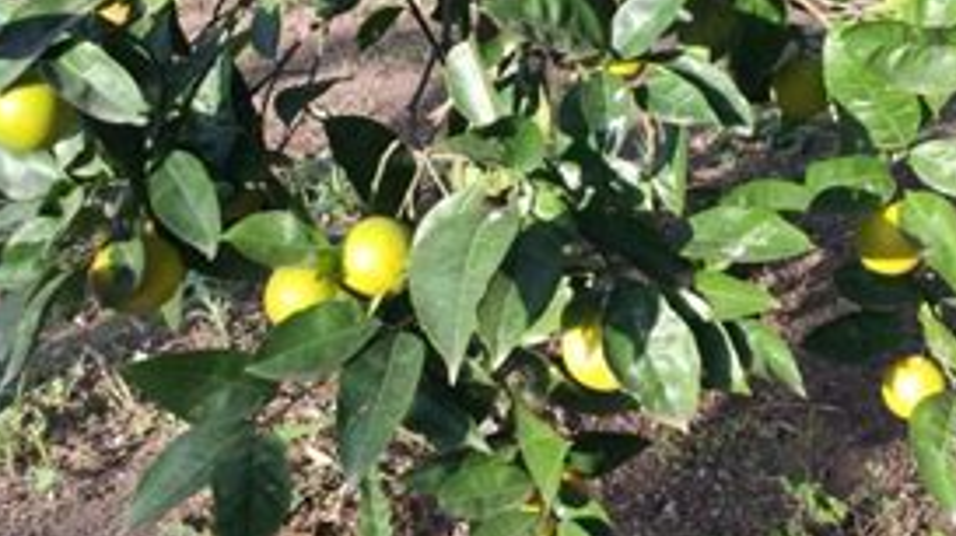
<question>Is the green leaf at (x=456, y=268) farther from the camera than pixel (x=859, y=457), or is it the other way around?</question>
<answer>pixel (x=859, y=457)</answer>
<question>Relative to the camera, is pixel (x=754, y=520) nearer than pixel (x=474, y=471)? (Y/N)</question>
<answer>N</answer>
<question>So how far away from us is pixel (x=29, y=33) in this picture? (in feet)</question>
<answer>about 4.0 ft</answer>
